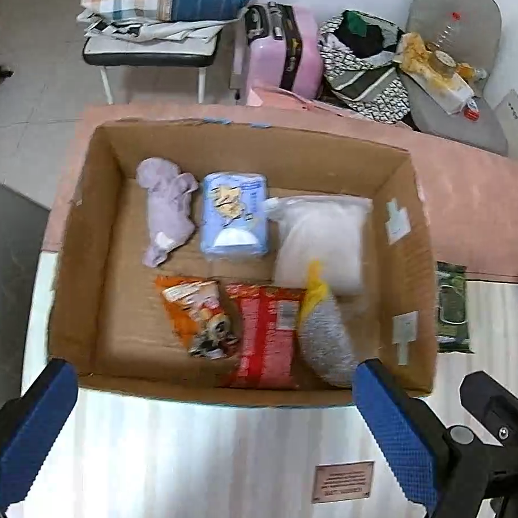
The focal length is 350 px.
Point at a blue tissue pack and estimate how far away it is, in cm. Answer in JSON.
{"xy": [235, 219], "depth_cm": 37.6}
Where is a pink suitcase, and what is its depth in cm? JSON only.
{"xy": [282, 52], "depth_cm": 84.9}
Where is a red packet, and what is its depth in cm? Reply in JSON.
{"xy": [265, 336], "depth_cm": 32.7}
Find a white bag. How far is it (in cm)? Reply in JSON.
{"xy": [322, 239], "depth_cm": 33.7}
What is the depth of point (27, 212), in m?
0.454
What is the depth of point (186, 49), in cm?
89.7
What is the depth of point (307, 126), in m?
0.460
